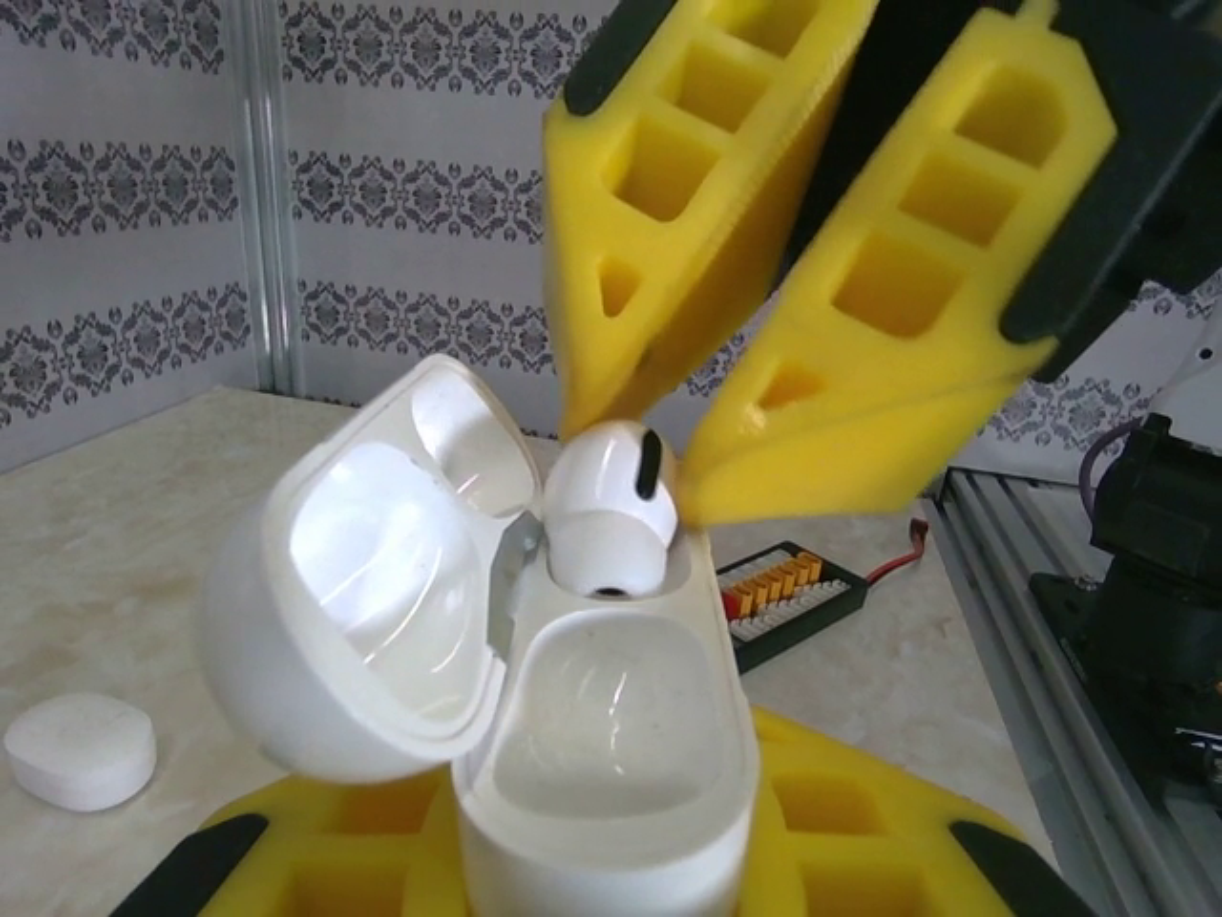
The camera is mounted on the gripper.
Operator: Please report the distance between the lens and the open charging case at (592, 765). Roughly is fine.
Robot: From the lens, the open charging case at (592, 765) is about 0.06 m away.
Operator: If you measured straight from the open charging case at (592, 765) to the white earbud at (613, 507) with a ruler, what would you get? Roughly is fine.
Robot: Measured point to point, the open charging case at (592, 765) and the white earbud at (613, 507) are 0.03 m apart.
